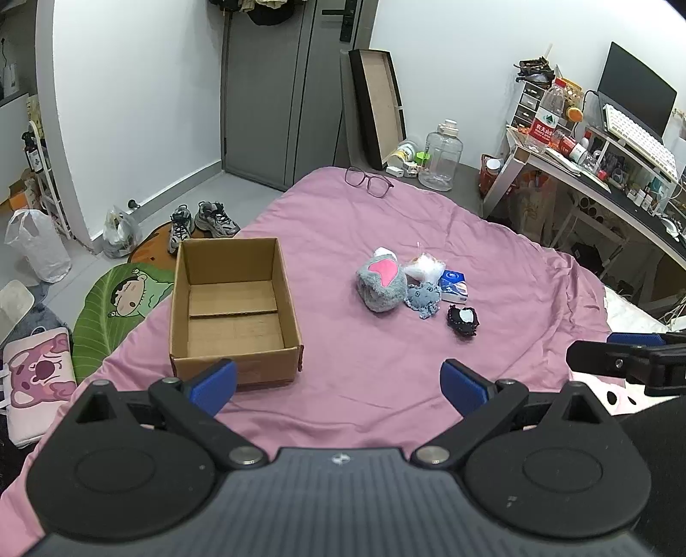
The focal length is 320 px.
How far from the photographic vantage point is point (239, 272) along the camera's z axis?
0.509 m

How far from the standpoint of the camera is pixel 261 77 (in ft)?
4.279

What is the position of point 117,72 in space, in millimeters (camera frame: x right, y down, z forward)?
(-884, -847, 814)

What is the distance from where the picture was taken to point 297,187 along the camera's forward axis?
0.783 metres

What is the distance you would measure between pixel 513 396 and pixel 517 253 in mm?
735

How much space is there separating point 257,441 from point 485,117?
1283mm

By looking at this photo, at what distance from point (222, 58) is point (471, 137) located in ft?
4.267

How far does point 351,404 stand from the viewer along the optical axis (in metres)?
0.410

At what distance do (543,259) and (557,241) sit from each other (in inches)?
18.01

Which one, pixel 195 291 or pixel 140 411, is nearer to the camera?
pixel 140 411

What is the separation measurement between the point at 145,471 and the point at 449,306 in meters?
0.555

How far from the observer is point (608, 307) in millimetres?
631

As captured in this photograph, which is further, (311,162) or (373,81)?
(311,162)

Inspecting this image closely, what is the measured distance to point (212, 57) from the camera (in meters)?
1.217

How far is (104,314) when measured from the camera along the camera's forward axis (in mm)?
932

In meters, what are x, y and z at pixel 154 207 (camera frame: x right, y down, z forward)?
(-0.925, -0.390, 1.372)

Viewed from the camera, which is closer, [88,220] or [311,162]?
[88,220]

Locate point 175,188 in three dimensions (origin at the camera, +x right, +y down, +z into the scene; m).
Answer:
(-0.859, -0.509, 1.457)

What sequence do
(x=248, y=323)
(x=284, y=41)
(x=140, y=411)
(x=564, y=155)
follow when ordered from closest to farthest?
1. (x=140, y=411)
2. (x=248, y=323)
3. (x=564, y=155)
4. (x=284, y=41)

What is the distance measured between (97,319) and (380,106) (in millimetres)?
1275

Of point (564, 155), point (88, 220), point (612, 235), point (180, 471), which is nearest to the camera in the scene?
point (180, 471)

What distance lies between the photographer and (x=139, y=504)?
38mm

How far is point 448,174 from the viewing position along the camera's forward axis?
935 mm
